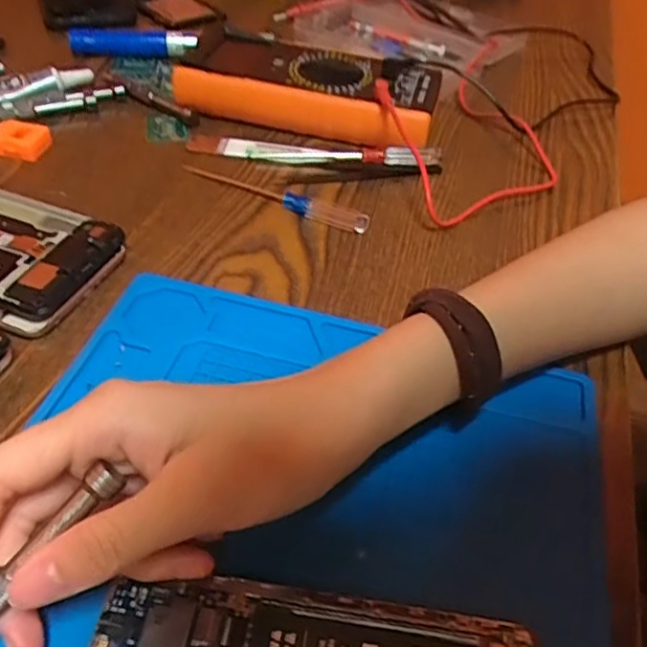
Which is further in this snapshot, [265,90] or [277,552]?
[265,90]

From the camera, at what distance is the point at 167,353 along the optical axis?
0.958ft

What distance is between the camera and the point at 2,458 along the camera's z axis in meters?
0.189

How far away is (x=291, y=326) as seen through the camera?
0.309 meters

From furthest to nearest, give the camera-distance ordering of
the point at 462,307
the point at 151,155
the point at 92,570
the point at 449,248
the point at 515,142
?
1. the point at 515,142
2. the point at 151,155
3. the point at 449,248
4. the point at 462,307
5. the point at 92,570

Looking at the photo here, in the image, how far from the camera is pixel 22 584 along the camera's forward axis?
0.594 ft

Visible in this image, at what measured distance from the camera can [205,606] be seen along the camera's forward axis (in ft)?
0.683

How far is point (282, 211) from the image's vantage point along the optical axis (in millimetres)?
379

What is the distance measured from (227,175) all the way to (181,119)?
6.8 centimetres

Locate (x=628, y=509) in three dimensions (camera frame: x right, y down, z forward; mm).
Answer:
(122, 74, 255)

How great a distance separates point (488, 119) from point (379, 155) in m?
0.112

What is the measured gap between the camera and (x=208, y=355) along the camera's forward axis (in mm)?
293

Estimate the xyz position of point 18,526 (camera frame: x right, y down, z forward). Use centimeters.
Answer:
(-9.6, 6.4, 20.2)

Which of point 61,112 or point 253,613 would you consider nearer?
point 253,613

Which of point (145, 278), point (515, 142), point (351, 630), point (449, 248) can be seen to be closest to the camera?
point (351, 630)

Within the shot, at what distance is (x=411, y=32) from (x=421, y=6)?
5.4 cm

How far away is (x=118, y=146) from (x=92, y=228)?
104 millimetres

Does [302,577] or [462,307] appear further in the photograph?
[462,307]

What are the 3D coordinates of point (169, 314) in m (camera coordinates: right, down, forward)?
(-0.074, -0.004, 0.309)

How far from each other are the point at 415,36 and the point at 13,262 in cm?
40.4

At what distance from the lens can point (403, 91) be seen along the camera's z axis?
0.435 metres

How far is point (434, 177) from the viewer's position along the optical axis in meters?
0.436

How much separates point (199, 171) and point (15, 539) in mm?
261
